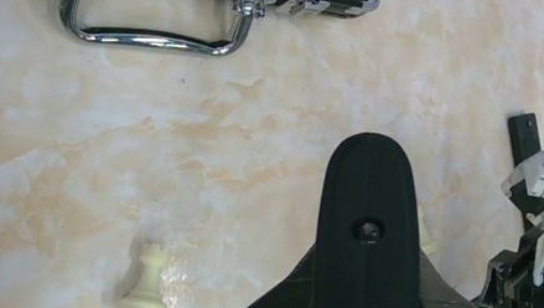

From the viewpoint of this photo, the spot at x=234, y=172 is 34 cm away.
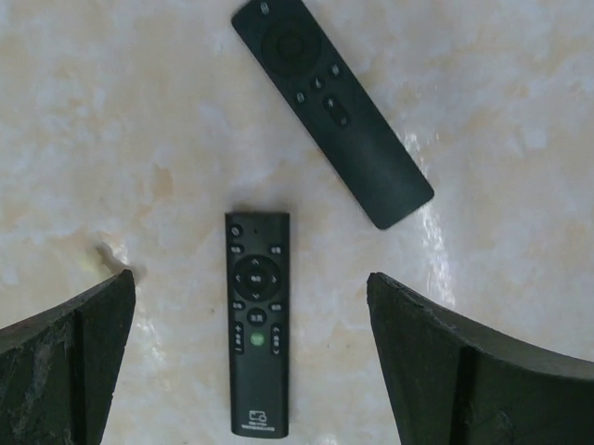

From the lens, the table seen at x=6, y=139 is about 25 cm away.
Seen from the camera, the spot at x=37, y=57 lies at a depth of 24 cm.
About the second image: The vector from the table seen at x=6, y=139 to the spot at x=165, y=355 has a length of 18 cm.
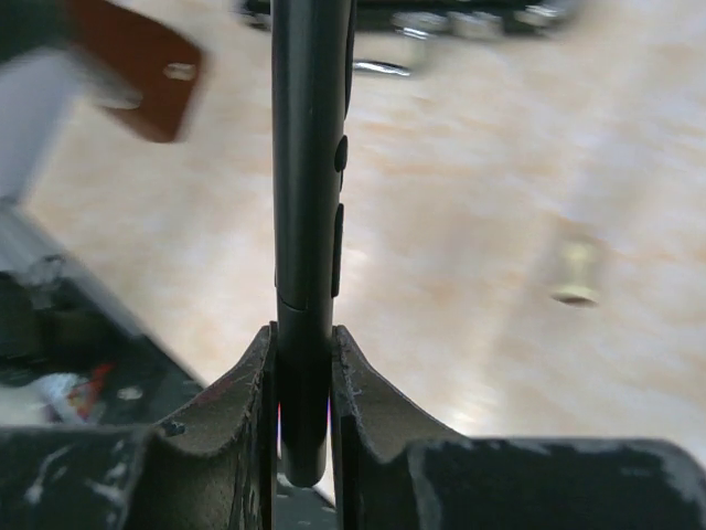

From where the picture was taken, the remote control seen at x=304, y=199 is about 9 cm away.
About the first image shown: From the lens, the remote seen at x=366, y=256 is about 8 cm away.
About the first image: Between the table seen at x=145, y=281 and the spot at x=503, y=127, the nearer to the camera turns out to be the table seen at x=145, y=281.
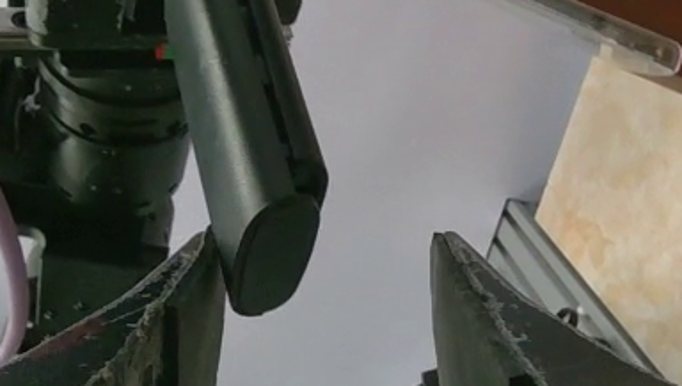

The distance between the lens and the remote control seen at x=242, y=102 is 12 cm.
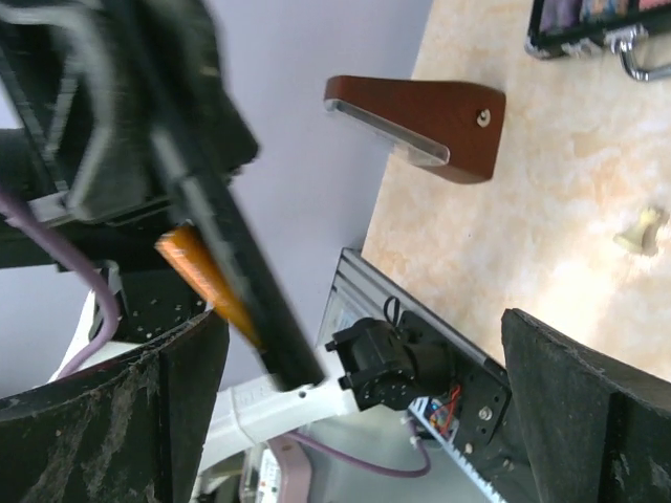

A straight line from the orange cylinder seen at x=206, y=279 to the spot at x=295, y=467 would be 77 cm long.
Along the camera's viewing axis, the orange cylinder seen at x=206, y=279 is 12 cm out.
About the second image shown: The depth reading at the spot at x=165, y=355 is 27 cm.
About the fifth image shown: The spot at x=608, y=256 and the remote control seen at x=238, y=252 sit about 38 cm from each other.
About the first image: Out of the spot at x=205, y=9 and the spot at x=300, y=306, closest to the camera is the spot at x=300, y=306.
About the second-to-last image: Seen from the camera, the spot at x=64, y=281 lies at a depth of 29 cm.
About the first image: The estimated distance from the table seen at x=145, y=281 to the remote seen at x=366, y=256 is 24 cm.
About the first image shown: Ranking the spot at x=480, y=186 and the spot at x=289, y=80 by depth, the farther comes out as the spot at x=480, y=186.
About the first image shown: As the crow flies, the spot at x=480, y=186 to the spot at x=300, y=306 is 43 cm.
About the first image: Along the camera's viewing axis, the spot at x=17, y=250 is 28 cm out.
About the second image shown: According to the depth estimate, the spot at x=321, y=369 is 27 cm from the camera.
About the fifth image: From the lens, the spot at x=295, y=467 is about 80 cm away.
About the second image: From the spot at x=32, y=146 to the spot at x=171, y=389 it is 19 cm.
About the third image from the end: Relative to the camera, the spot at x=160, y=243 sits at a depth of 48 cm.
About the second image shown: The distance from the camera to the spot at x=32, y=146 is 25 cm.
